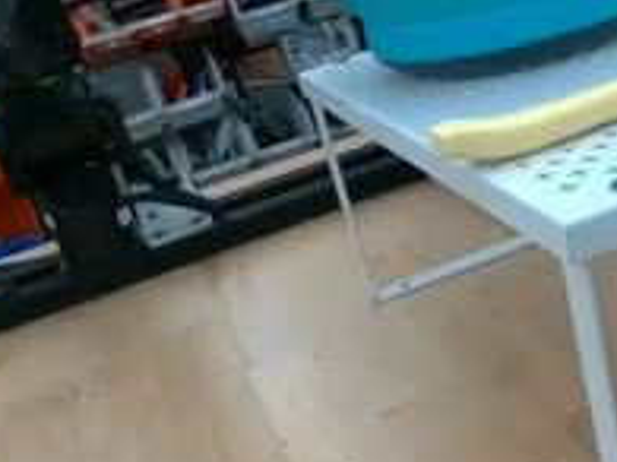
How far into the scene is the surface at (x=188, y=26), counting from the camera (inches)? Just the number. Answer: 93
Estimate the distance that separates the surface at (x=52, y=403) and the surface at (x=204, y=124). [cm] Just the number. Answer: 185
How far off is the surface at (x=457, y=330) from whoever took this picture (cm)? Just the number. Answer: 54
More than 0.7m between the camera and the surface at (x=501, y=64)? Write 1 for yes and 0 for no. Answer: 0
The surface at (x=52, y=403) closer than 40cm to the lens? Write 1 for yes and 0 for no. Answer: 0
